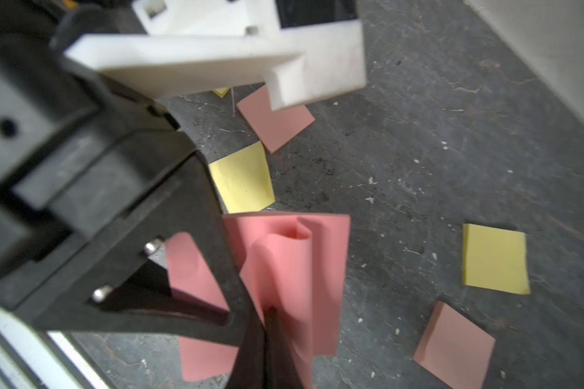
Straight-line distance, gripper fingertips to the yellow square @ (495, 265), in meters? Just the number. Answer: 0.372
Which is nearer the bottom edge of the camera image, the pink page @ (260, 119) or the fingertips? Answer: the fingertips
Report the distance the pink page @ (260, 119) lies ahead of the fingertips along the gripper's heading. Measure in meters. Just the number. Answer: 0.240
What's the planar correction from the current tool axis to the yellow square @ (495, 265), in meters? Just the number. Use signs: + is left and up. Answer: (-0.304, -0.134)
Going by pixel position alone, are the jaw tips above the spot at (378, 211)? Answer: no
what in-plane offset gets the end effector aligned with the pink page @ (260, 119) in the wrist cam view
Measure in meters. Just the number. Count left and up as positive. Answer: (0.012, 0.032)
